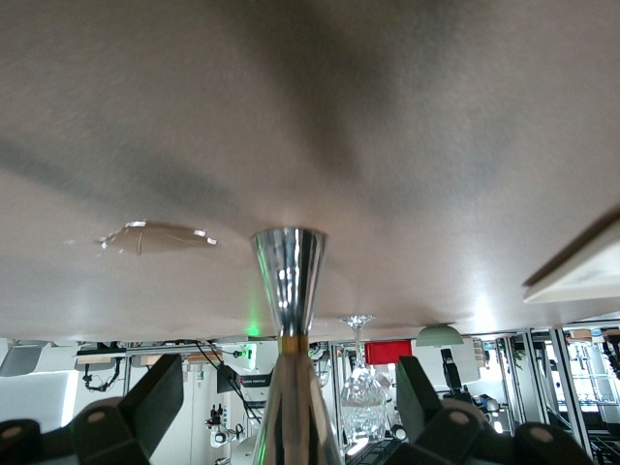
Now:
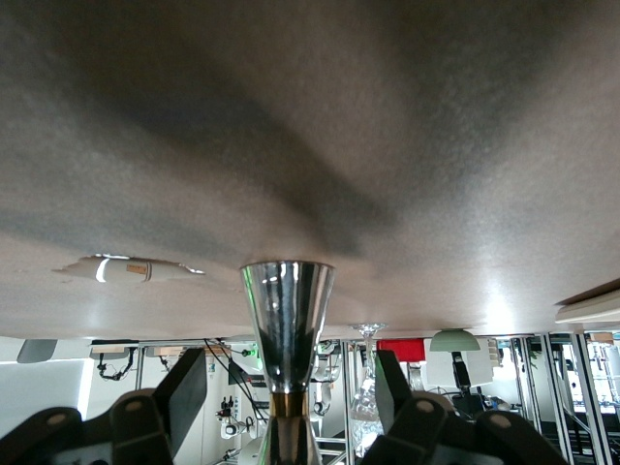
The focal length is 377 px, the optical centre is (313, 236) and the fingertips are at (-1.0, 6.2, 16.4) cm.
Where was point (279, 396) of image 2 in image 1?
[286, 339]
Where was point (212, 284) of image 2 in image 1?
[223, 257]
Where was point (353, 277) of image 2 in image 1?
[344, 248]
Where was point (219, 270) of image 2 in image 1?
[231, 239]
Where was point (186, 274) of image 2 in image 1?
[199, 244]
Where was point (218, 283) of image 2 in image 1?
[228, 255]
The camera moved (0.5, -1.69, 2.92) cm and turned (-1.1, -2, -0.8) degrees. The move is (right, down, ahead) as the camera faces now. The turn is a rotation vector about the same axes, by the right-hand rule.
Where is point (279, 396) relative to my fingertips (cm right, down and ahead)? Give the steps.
Same point in image 1: (286, 339)
Lens distortion: small
Corrected for the turn = (286, 339) rotated by (1.1, 2, 0.8) degrees = (298, 331)
Shift in y = 331 - 396 = -65 px
Pixels from centre = 331 - 236 = 95 px
Depth = (focal length × move down - pixels from centre × move ahead) / shift = (377 × (-1.69) - 95 × 2.92) / (-65) = (-637.13 - 277.4) / (-65) = -914.53 / (-65) = 14.1 cm
Right of the camera = (x - centre x) × depth / focal length = (279 - 313) × 14.1 / 377 = -1.3 cm
Down from the camera = (y - centre y) × depth / focal length = (396 - 236) × 14.1 / 377 = 6.0 cm
Offset = (right, down, depth) - fingertips = (-1.3, 6.0, 14.1) - (-1.0, 6.2, 16.4) = (-0.3, -0.2, -2.3) cm
Between the fingers? yes
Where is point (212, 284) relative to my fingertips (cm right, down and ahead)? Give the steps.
Same point in image 1: (223, 257)
Lens distortion: small
Corrected for the turn = (223, 257) rotated by (1.1, 2, 0.8) degrees = (237, 248)
Shift in y = 248 - 284 = -36 px
Pixels from centre = 248 - 236 = 12 px
Depth = (focal length × move down - pixels from centre × move ahead) / shift = (377 × (-1.69) - 12 × 2.92) / (-36) = (-637.13 - 35.04) / (-36) = -672.17 / (-36) = 18.7 cm
Right of the camera = (x - centre x) × depth / focal length = (212 - 313) × 18.7 / 377 = -5.0 cm
Down from the camera = (y - centre y) × depth / focal length = (284 - 236) × 18.7 / 377 = 2.4 cm
Offset = (right, down, depth) - fingertips = (-5.0, 2.4, 18.7) - (-1.0, 6.2, 16.4) = (-4.0, -3.8, 2.3) cm
Between the fingers? no
